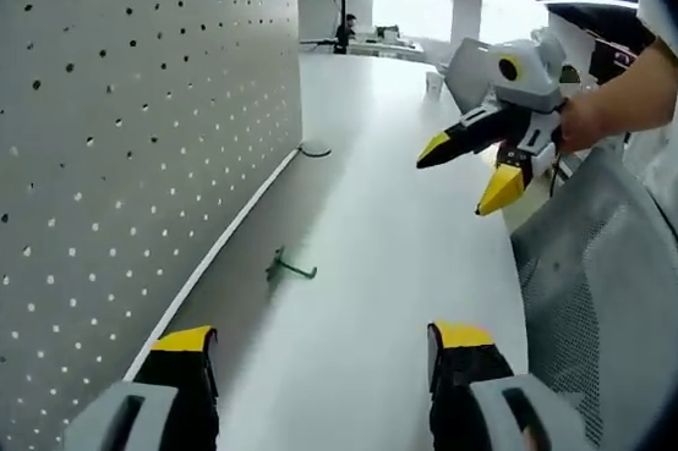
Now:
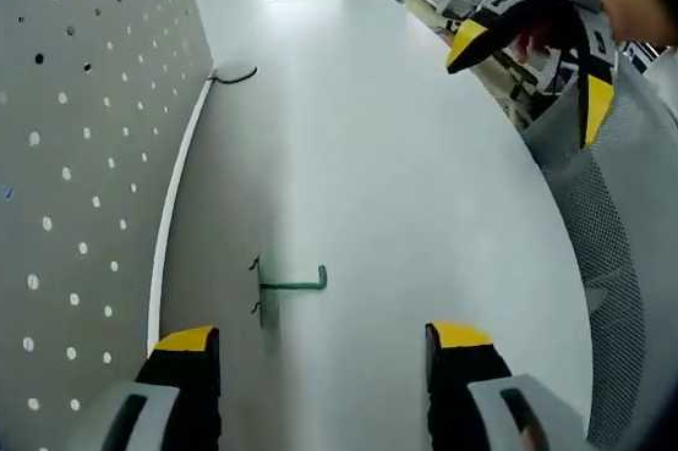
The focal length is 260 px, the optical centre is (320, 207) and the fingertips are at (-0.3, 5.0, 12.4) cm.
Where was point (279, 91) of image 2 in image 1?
[340, 170]
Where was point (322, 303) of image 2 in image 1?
[308, 286]
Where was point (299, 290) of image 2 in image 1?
[296, 273]
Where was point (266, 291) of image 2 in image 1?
[278, 268]
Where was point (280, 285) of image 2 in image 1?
[288, 265]
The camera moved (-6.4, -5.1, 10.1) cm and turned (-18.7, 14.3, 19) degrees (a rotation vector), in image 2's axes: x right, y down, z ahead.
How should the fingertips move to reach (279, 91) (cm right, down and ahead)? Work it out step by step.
Match in image 1: (340, 170)
Lens distortion: too large to triangulate
Depth by eye ~ 25.3 cm
Right of the camera ~ -4.3 cm
Down from the camera ~ -12.4 cm
From the fingertips = (right, down, depth) - fingertips = (-4.3, -12.4, 25.3) - (-0.3, 5.0, 12.4) = (-4.0, -17.4, 12.9) cm
Would closing now pinch that exact spot? no
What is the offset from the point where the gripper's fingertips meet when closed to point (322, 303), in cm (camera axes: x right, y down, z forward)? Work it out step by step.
Match in image 1: (308, 286)
Lens distortion: small
With the camera's turn undone = (308, 286) rotated by (18.7, -14.3, -19) degrees = (256, 211)
Parallax in y = 211 - 303 = -92 px
Pixels from centre = 211 - 207 = 4 px
Depth = (focal length * move down - pixels from centre * move ahead) / parallax = (260 * (-5.1) - 4 * 10.1) / (-92) = (-1326 - 40.4) / (-92) = -1366.4 / (-92) = 14.9 cm
Right of the camera ~ 0.1 cm
Down from the camera ~ 5.8 cm
From the fingertips = (right, down, depth) - fingertips = (0.1, 5.8, 14.9) - (-0.3, 5.0, 12.4) = (0.4, 0.8, 2.5) cm
Would closing now pinch that exact spot? no
